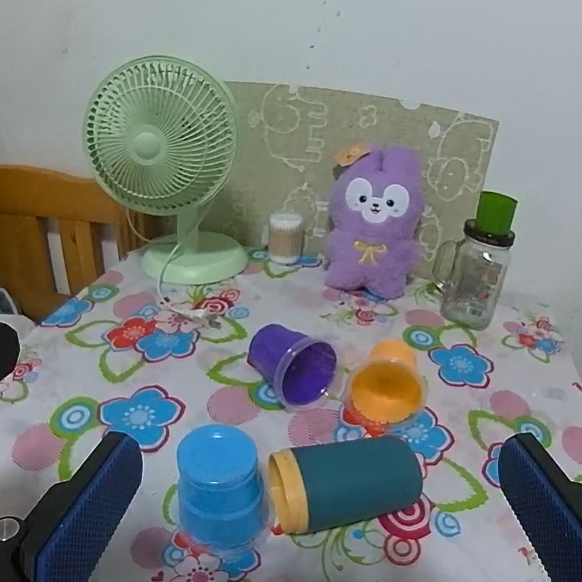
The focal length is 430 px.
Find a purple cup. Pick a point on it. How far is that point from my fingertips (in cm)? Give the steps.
Where the fingertips would meet: at (322, 433), depth ≈ 12.9 cm
Purple cup: at (281, 364), depth ≈ 38.6 cm
Forward = object depth − fingertip depth = 38.6 − 12.9 = 25.7 cm
Right of the fingertips ≈ -3.5 cm
Down from the fingertips ≈ 0.8 cm
Straight-line distance = √(forward² + right² + down²) = √(25.7² + (-3.5)² + 0.8²) = 25.9 cm
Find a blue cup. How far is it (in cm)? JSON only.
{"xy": [223, 502], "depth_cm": 25.3}
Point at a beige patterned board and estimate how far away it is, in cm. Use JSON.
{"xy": [293, 130], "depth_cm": 64.3}
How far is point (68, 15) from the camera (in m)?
0.575
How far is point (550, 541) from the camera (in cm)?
7.6
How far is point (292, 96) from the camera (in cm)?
61.7
